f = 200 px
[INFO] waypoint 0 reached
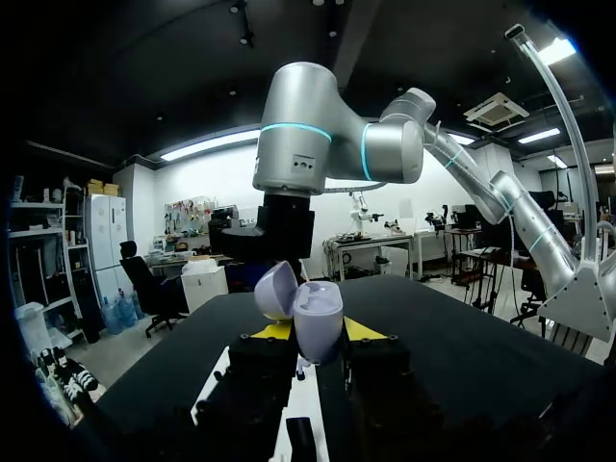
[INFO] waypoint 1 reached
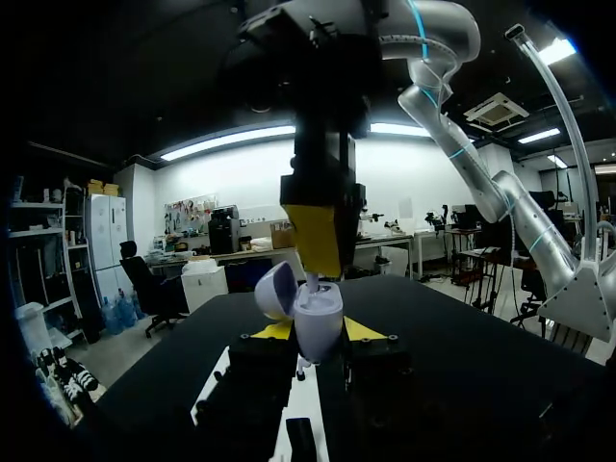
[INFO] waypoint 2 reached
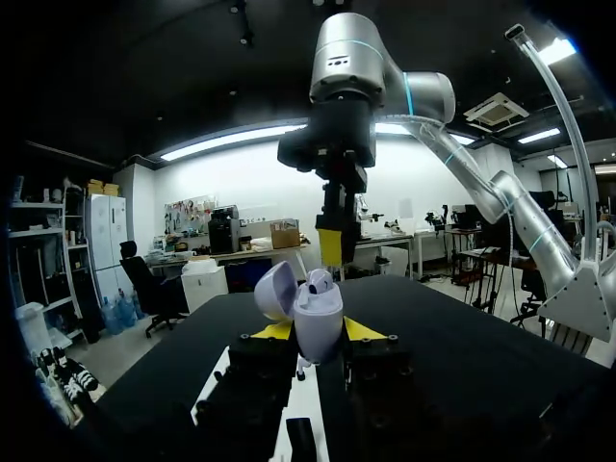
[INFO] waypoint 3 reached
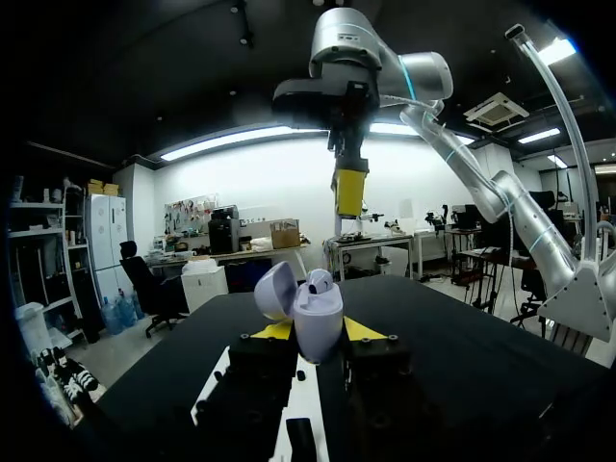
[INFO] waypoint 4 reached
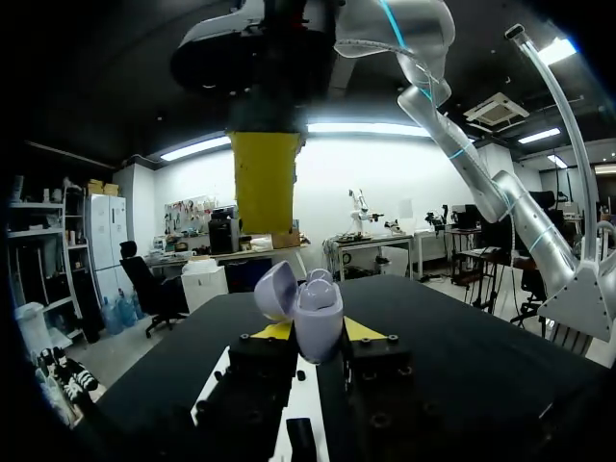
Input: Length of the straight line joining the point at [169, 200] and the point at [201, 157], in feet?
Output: 3.3 ft
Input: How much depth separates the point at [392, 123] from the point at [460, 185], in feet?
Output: 2.0 ft
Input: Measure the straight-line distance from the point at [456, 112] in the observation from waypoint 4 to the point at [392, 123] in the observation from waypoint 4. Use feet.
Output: 5.3 ft
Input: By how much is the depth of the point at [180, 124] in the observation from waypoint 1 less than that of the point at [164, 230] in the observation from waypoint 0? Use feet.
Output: 1.6 ft
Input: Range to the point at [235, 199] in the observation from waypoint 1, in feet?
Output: 9.8 ft
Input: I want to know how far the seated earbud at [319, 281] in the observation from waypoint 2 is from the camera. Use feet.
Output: 0.4 ft
